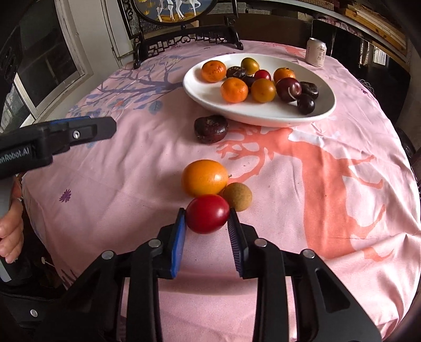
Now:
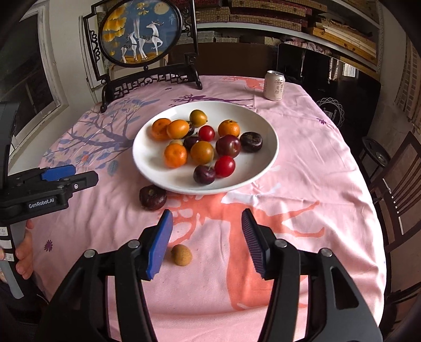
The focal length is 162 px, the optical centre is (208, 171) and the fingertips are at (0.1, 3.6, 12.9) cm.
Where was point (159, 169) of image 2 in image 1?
[216, 103]
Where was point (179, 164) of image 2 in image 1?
[239, 99]
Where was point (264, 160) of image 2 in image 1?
[325, 106]
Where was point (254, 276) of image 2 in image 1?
[330, 222]
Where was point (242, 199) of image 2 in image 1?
[308, 139]
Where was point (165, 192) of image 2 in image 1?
[227, 123]
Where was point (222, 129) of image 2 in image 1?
[279, 74]
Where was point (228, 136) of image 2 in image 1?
[289, 79]
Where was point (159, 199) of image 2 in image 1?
[221, 128]
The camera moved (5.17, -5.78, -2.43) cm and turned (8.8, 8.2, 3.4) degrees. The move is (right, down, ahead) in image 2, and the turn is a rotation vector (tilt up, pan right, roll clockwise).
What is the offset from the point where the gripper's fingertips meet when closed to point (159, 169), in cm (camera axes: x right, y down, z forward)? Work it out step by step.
Same point in image 1: (216, 103)
Lens distortion: too large to triangulate
Estimated depth ~ 25.4 cm
Right of the camera ~ -7.9 cm
Down from the camera ~ -0.4 cm
Offset = (right, down, depth) - fingertips = (-7.9, -0.4, 25.4) - (0.1, 3.6, 12.9) = (-8.0, -4.0, 12.5) cm
Is that point where the fingertips would close? no
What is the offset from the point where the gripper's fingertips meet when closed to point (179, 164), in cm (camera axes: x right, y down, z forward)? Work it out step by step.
Same point in image 1: (239, 99)
Lens distortion: too large to triangulate
Estimated depth ~ 24.3 cm
Right of the camera = (x - centre x) * depth / focal length = (179 - 208) * 24.3 / 162 = -4.4 cm
Down from the camera = (y - centre y) * depth / focal length = (164 - 171) * 24.3 / 162 = -1.1 cm
Offset = (right, down, depth) - fingertips = (-4.4, -1.1, 24.3) - (0.1, 3.6, 12.9) = (-4.5, -4.7, 11.4) cm
Is that point where the fingertips would close? no
